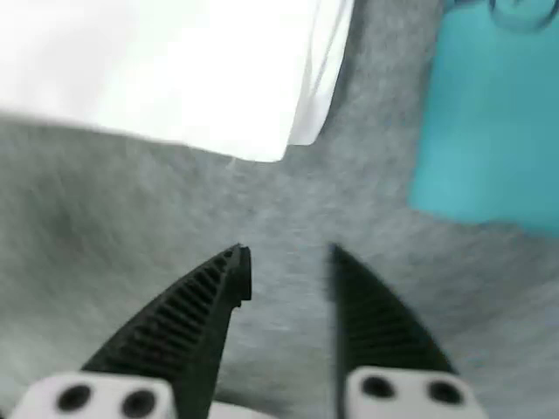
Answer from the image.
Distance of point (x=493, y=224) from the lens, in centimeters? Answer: ~22.0 centimeters
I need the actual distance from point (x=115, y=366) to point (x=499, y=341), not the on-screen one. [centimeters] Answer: ~25.1 centimeters
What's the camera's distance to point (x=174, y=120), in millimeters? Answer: ~189 millimeters
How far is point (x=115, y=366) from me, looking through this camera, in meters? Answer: ~0.083 meters
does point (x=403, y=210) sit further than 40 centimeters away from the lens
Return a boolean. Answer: False
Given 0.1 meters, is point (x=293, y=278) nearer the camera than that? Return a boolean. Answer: False
